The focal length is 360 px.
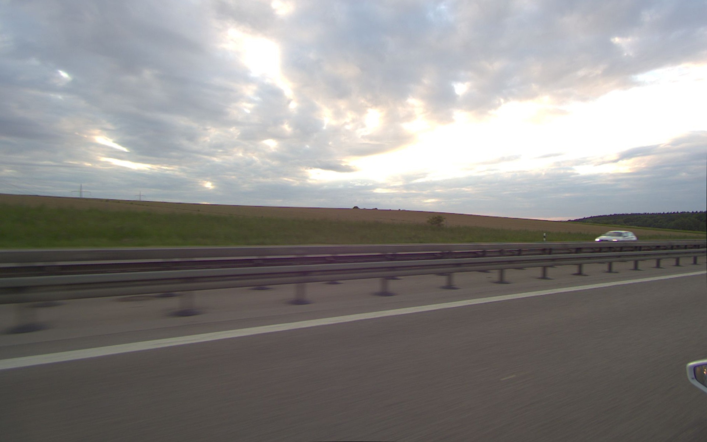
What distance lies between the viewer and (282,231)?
28.2 meters

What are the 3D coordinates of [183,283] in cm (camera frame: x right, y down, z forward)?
(-268, 88, 563)

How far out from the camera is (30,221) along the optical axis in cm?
2179

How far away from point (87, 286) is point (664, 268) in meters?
18.5

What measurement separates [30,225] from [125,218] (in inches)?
202

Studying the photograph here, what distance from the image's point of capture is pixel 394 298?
749 centimetres

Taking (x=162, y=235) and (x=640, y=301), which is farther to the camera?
(x=162, y=235)

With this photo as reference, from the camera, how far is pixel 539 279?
10.6 metres

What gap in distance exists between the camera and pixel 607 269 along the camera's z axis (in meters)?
13.2

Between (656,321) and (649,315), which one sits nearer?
(656,321)

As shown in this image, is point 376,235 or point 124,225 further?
point 376,235

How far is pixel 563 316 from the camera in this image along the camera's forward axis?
6.02 metres

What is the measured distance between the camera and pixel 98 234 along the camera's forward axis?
20820mm

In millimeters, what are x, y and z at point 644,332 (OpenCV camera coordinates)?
(4191, 1518, 5264)

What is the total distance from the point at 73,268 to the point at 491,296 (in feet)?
27.8

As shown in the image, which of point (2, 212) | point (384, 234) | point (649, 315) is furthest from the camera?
point (384, 234)

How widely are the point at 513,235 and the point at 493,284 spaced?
108ft

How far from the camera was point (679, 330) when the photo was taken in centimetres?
535

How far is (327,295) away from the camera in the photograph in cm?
783

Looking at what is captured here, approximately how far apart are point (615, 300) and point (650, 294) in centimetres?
151

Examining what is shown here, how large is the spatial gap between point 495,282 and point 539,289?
57.9 inches

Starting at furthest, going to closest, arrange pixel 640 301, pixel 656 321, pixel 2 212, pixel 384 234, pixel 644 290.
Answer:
pixel 384 234
pixel 2 212
pixel 644 290
pixel 640 301
pixel 656 321

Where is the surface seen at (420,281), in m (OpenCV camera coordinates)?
(1.79, 1.55, 10.14)
